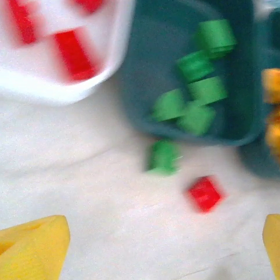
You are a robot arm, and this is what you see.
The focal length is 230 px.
left or right of the jaws: the shallow white plastic bin @ (x=51, y=93)
Answer: left
If I want the jaws centered on the shallow white plastic bin @ (x=51, y=93) vertically in the wrist view, how far up or down do I go?
Answer: up by 2.2 centimetres
I'd like the distance from the camera to the shallow white plastic bin @ (x=51, y=93).
Answer: 20.0 centimetres
